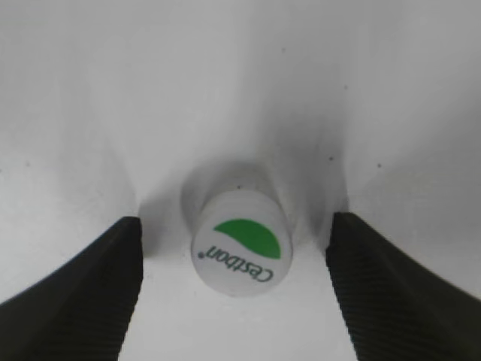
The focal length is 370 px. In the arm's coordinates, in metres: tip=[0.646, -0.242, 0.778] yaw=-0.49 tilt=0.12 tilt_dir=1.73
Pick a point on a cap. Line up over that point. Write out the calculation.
Cap: pixel (239, 242)
Spot straight below the gripper: (238, 244)
Gap right in the picture ≈ 0.001 m
Gap up in the picture ≈ 0.014 m
Picture right, in the arm's axes = (cos(yaw), sin(yaw)) = (cos(-0.49), sin(-0.49)) = (0.882, -0.471)
Picture up, in the arm's axes = (-sin(yaw), cos(yaw)) = (0.471, 0.882)
Move = gap right × picture right + gap up × picture up = 0.001 × (0.882, -0.471) + 0.014 × (0.471, 0.882) = (0.007, 0.012) m
Target = tip + move = (0.646, -0.242) + (0.007, 0.012) = (0.653, -0.230) m
Distance to move = √(0.007² + 0.012²) = 0.014 m
Already lined up (within 0.02 m)? 0.014 < 0.02, so yes
